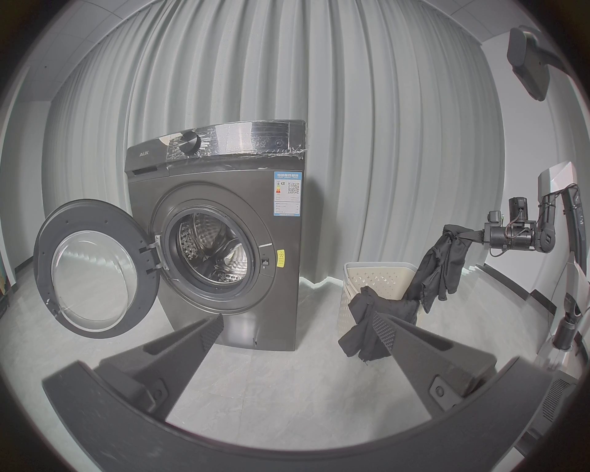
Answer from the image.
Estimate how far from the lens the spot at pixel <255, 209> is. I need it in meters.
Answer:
0.408
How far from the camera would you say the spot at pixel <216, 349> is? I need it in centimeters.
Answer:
59.8
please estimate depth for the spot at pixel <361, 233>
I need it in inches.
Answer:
40.0
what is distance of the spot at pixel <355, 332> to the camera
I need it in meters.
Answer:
0.492
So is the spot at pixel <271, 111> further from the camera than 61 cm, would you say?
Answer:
yes
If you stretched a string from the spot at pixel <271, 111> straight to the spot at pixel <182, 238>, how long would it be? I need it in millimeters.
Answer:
840
